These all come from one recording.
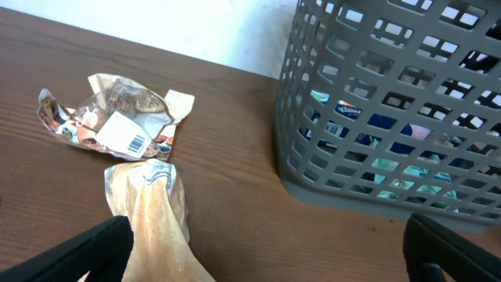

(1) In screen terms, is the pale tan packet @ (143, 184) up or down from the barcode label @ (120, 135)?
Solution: Down.
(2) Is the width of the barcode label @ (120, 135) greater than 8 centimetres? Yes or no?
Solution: No.
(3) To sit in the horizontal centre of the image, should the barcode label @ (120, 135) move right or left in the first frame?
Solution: Right.
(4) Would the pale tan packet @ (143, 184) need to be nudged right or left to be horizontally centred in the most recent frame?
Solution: Right.
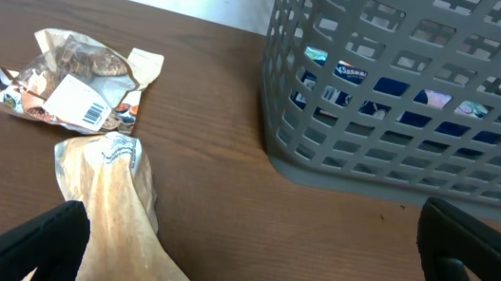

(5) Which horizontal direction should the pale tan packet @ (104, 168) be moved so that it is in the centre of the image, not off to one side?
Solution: Right.
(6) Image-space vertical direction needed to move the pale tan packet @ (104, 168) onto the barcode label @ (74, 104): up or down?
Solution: Up.
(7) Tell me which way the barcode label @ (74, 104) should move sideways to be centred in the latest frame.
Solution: Right.
